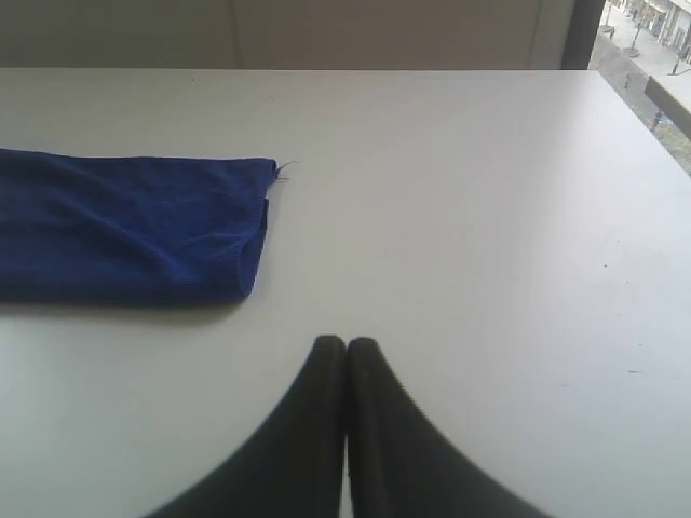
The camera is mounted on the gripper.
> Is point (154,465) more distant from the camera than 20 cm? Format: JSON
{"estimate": true}
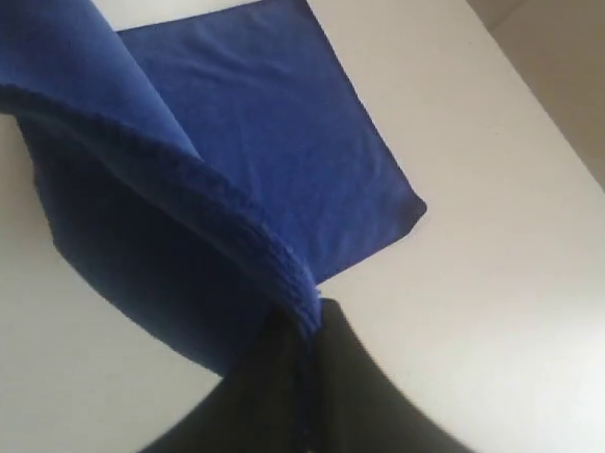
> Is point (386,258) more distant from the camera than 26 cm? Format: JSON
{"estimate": true}
